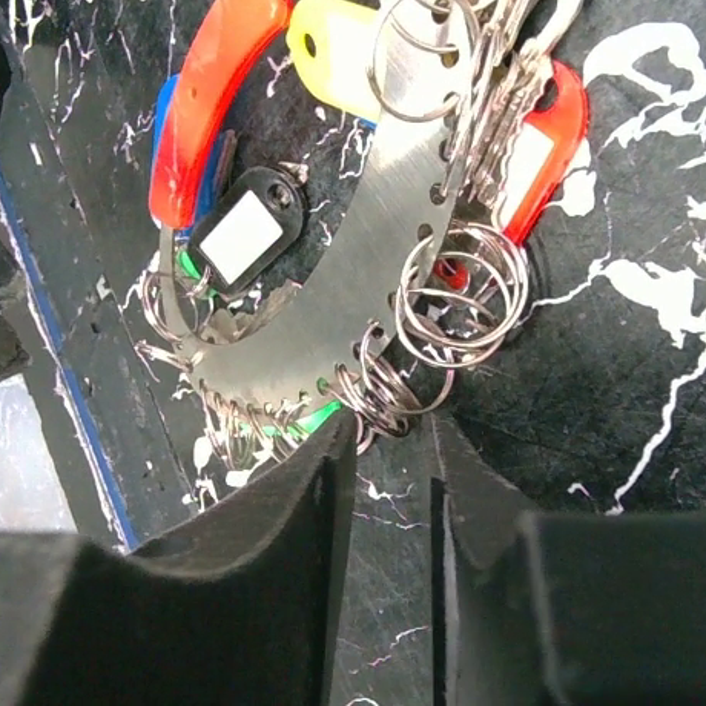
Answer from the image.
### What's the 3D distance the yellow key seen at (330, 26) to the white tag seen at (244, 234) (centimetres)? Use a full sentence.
The real-world distance between the yellow key seen at (330, 26) and the white tag seen at (244, 234) is approximately 6.6 centimetres.

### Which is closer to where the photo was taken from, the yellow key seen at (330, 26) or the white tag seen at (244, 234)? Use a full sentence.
The nearer to the camera, of the yellow key seen at (330, 26) and the white tag seen at (244, 234), is the yellow key.

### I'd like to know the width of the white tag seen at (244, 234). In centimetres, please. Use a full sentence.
The true width of the white tag seen at (244, 234) is 1.4 centimetres.

